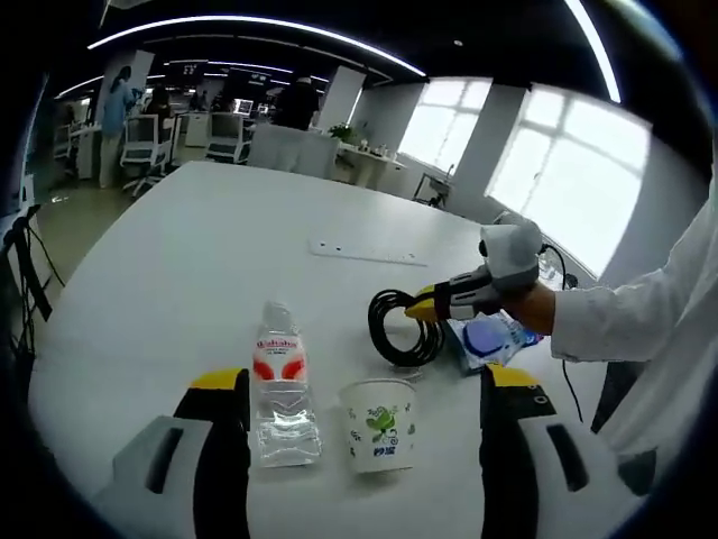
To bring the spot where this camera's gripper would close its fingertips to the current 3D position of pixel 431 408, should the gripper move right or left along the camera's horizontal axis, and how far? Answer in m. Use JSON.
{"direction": "right", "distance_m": 0.082}

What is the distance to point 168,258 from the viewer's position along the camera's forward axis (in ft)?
0.915

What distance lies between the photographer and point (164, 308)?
0.700 feet

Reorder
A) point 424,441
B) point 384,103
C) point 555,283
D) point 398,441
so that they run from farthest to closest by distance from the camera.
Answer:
point 384,103
point 555,283
point 424,441
point 398,441

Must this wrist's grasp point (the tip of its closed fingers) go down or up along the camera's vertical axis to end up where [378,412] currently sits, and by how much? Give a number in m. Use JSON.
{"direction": "down", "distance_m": 0.067}

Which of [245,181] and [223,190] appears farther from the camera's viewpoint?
[245,181]

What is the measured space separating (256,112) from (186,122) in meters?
2.406

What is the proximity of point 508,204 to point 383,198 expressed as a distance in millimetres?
2152

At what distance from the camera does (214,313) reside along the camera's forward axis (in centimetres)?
24.6

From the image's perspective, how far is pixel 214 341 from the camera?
21.7cm

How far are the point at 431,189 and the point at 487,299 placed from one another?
3.201m

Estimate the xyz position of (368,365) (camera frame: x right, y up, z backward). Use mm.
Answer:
(4, -122, -273)

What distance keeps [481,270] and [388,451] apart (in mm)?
263

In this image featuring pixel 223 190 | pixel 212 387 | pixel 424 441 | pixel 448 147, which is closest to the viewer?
pixel 212 387

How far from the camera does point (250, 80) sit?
208.6cm

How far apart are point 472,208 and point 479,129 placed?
1.181m

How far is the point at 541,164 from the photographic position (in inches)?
75.41

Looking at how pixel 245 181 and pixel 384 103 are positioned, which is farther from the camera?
pixel 384 103

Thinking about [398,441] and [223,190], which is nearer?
[398,441]

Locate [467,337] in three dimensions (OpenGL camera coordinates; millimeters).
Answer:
(173, -121, -363)

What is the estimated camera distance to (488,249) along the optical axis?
0.253 m

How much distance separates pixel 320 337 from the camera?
0.284 meters

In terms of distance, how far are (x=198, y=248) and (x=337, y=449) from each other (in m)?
0.362

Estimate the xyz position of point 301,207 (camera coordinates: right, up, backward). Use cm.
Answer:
(-17.5, 16.1, -61.2)

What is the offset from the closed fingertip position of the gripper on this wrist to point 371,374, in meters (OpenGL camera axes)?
(0.010, -0.079, -0.138)

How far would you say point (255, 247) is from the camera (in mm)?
392

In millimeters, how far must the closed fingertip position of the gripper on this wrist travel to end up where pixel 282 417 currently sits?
88
